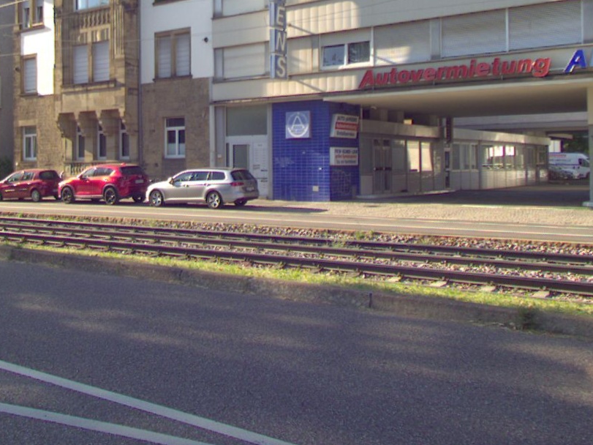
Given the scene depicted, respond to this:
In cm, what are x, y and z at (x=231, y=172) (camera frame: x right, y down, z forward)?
(-238, -175, 2656)

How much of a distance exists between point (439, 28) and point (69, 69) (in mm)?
18416

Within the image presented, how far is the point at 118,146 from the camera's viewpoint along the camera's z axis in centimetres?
3491

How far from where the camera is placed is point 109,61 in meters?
33.7

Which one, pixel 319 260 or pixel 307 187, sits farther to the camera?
pixel 307 187

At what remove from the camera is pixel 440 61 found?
26.6 metres

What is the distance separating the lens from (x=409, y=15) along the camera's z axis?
88.6ft

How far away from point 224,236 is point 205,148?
16.3 m

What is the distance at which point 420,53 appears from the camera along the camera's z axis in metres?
27.2

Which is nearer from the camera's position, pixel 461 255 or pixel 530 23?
pixel 461 255

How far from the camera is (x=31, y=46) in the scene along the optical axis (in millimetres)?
37865

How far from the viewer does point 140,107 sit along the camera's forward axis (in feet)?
111

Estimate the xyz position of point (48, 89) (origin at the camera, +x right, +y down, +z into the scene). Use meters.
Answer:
(-13.25, -6.86, 37.31)

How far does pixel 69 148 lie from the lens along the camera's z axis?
119 ft

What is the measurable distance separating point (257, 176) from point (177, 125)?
807 cm

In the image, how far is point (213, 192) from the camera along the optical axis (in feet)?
87.2

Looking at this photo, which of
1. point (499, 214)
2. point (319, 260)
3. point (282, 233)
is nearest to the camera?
point (319, 260)

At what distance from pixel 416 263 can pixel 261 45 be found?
20.4 metres

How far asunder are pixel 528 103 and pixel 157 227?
68.2 feet

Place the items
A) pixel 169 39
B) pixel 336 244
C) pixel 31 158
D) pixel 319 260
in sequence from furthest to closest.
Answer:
pixel 31 158
pixel 169 39
pixel 336 244
pixel 319 260

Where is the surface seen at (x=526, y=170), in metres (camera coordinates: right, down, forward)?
(15.09, -3.60, 52.85)

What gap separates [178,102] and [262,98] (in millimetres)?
4580
